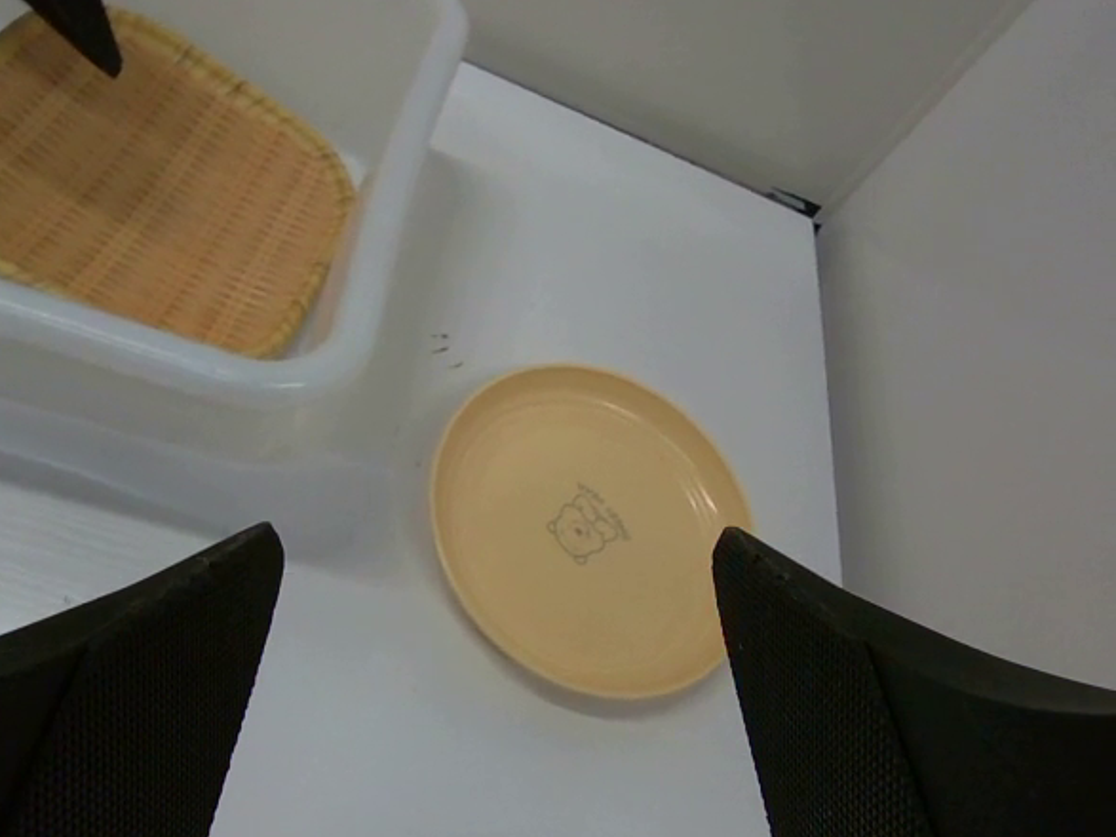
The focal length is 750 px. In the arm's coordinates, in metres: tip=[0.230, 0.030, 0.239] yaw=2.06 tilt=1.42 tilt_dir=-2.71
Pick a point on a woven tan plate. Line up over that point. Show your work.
Woven tan plate: at (158, 194)
Spot straight below the gripper: (349, 735)
Gap right in the picture ≈ -0.141 m
Gap up in the picture ≈ 0.264 m
Picture right, in the arm's axes = (cos(yaw), sin(yaw)) = (cos(2.06), sin(2.06)) = (-0.470, 0.883)
Picture up, in the arm's axes = (-sin(yaw), cos(yaw)) = (-0.883, -0.470)
Move = gap right × picture right + gap up × picture up = -0.141 × (-0.470, 0.883) + 0.264 × (-0.883, -0.470) = (-0.167, -0.249) m
New position = tip + move = (0.230, 0.030) + (-0.167, -0.249) = (0.063, -0.219) m
Length of the move = √((-0.167)² + (-0.249)²) = 0.300 m
Lined up before moving (within 0.02 m)? 0.300 ≥ 0.02, so no
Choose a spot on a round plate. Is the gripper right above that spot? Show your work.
Round plate: at (586, 503)
Spot straight below the gripper: (349, 735)
Gap right in the picture ≈ 0.120 m
Gap up in the picture ≈ 0.137 m
Picture right, in the arm's axes = (cos(yaw), sin(yaw)) = (cos(2.06), sin(2.06)) = (-0.470, 0.883)
Picture up, in the arm's axes = (-sin(yaw), cos(yaw)) = (-0.883, -0.470)
Move = gap right × picture right + gap up × picture up = 0.120 × (-0.470, 0.883) + 0.137 × (-0.883, -0.470) = (-0.177, 0.042) m
New position = tip + move = (0.230, 0.030) + (-0.177, 0.042) = (0.053, 0.072) m
Length of the move = √((-0.177)² + 0.042²) = 0.182 m
Lined up (within 0.02 m)? 0.182 ≥ 0.02, so no
